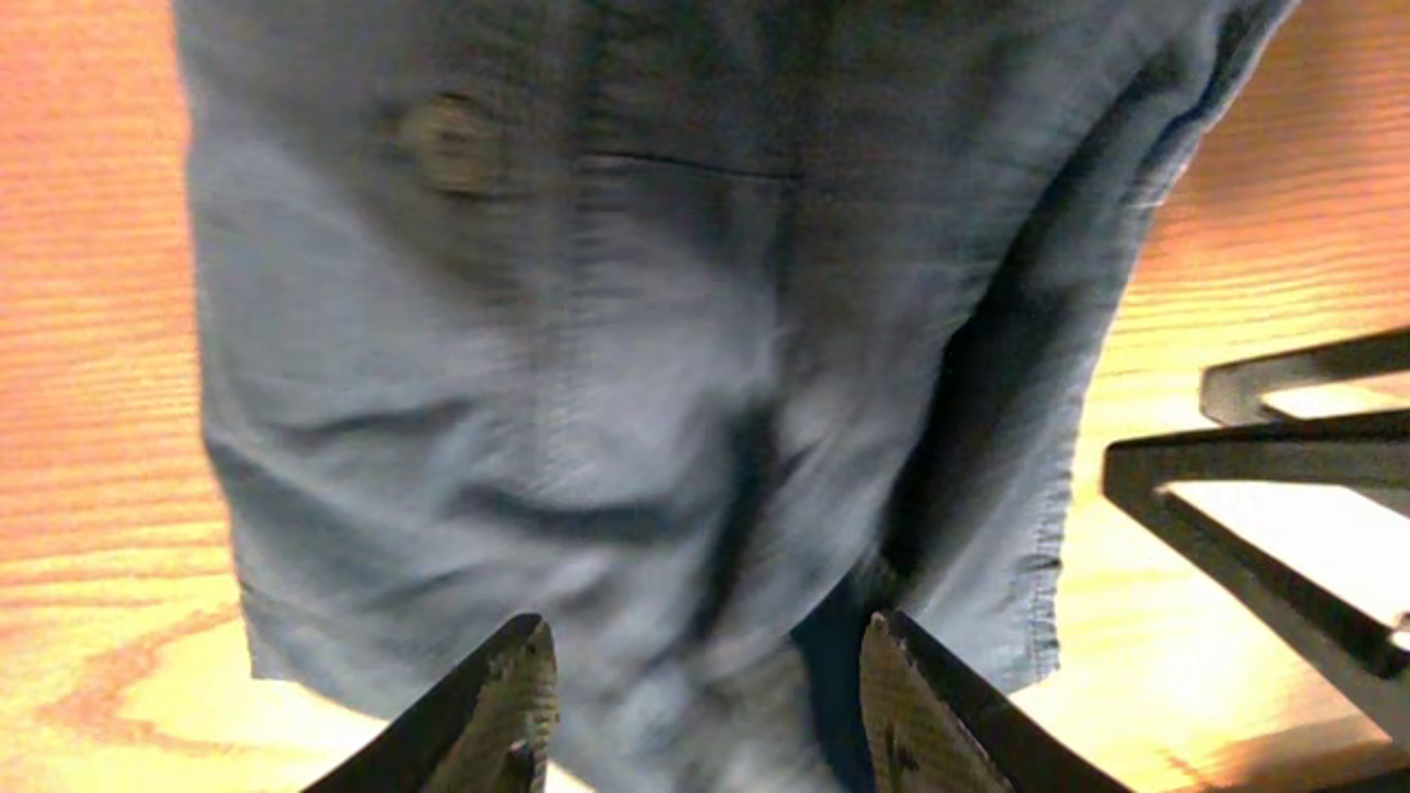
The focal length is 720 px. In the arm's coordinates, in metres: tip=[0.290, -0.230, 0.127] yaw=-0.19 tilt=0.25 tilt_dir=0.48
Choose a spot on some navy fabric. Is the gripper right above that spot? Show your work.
Navy fabric: at (664, 265)
Where the gripper would land: (623, 379)
Error right in the picture ≈ 0.013 m
Error up in the picture ≈ 0.034 m
Picture right, in the arm's axes = (cos(yaw), sin(yaw)) = (cos(-0.19), sin(-0.19)) = (0.982, -0.189)
Picture up, in the arm's axes = (-sin(yaw), cos(yaw)) = (0.189, 0.982)
Move = error right * picture right + error up * picture up = 0.013 * (0.982, -0.189) + 0.034 * (0.189, 0.982) = (0.019, 0.031) m
Goal = tip + move = (0.290, -0.230) + (0.019, 0.031) = (0.309, -0.199) m
Distance to move = sqrt(0.019^2 + 0.031^2) = 0.036 m
Lined up (within 0.02 m)? 0.036 >= 0.02, so no
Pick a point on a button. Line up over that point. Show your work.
Button: at (448, 135)
Where the gripper would land: (623, 379)
Error right in the picture ≈ -0.045 m
Error up in the picture ≈ 0.070 m
Picture right, in the arm's axes = (cos(yaw), sin(yaw)) = (cos(-0.19), sin(-0.19)) = (0.982, -0.189)
Picture up, in the arm's axes = (-sin(yaw), cos(yaw)) = (0.189, 0.982)
Move = error right * picture right + error up * picture up = -0.045 * (0.982, -0.189) + 0.070 * (0.189, 0.982) = (-0.031, 0.077) m
Goal = tip + move = (0.290, -0.230) + (-0.031, 0.077) = (0.259, -0.153) m
Distance to move = sqrt((-0.031)^2 + 0.077^2) = 0.083 m
Lined up already (within 0.02 m)? 0.083 >= 0.02, so no
